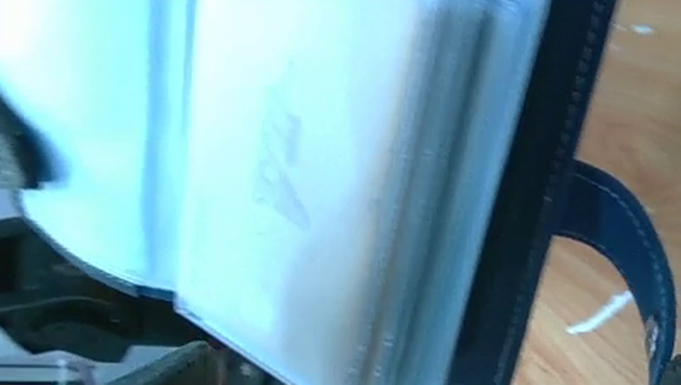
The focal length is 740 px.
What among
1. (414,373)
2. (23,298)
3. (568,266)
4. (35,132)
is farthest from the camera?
(23,298)

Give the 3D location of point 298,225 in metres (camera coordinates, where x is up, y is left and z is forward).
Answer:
(-0.007, 0.008, 0.154)

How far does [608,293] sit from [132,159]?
0.170 metres

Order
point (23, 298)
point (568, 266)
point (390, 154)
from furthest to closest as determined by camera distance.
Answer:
point (23, 298)
point (568, 266)
point (390, 154)

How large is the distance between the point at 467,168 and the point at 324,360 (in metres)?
0.052

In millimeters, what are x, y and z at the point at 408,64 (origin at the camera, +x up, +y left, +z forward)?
(22, -12, 131)

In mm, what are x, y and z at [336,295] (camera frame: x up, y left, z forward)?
(-21, 0, 151)

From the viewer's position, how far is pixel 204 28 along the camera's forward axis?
0.158m

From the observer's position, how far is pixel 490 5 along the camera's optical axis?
0.414 ft

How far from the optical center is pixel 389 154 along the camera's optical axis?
13.8 cm

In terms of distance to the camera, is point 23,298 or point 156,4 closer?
point 156,4

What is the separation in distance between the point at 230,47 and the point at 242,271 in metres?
0.048

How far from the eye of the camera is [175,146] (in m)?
0.172

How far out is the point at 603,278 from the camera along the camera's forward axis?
259 millimetres

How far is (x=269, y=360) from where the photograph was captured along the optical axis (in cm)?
17.0

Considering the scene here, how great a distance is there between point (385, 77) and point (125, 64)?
0.211 ft

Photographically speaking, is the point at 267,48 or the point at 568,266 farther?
the point at 568,266

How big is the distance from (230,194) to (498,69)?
0.216 ft

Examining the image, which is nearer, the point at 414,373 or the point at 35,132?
the point at 414,373

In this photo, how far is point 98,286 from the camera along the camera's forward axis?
0.477 m

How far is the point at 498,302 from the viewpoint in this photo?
15.4 cm

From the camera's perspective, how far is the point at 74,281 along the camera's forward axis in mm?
471

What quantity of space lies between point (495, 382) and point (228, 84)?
0.283 ft
